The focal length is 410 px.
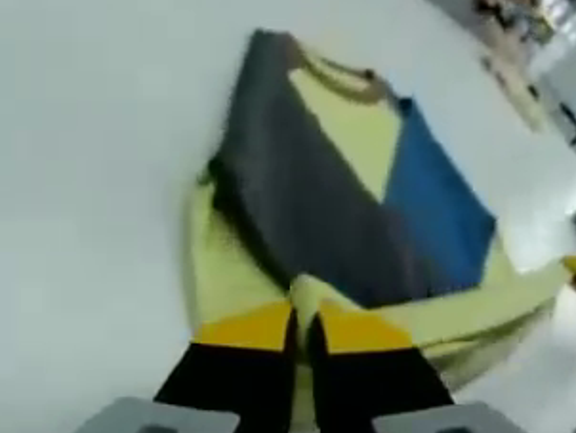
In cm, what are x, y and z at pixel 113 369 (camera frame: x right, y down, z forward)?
(-6.9, 6.5, 14.7)

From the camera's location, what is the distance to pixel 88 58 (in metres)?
0.217

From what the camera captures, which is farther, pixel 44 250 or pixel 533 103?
pixel 533 103

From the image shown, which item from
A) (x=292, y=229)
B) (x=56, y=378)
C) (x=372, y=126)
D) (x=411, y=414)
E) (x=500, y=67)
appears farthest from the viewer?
(x=500, y=67)

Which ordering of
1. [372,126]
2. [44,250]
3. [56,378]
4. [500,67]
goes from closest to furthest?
[56,378] < [44,250] < [372,126] < [500,67]

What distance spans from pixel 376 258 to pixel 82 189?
0.183m

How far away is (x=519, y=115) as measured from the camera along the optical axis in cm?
99.9

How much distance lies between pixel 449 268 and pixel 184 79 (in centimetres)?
25.3

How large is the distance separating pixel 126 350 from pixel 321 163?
0.179 meters

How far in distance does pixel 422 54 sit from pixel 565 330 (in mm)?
542

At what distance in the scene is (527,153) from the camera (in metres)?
0.778

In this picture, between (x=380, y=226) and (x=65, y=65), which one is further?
(x=380, y=226)

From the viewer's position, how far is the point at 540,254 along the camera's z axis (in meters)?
0.496

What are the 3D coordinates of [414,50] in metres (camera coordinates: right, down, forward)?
(0.234, -0.297, 0.673)

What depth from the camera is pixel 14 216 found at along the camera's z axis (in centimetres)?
14.9

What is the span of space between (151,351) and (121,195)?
0.078 m

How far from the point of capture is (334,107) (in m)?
0.358

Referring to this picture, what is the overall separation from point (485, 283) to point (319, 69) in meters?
0.261

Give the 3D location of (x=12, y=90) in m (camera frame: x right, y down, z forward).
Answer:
(-0.148, -0.058, 0.173)

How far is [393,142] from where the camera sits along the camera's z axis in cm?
38.7

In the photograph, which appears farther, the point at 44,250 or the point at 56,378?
the point at 44,250

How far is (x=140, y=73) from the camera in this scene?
0.238 metres

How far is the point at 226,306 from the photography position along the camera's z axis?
0.619ft
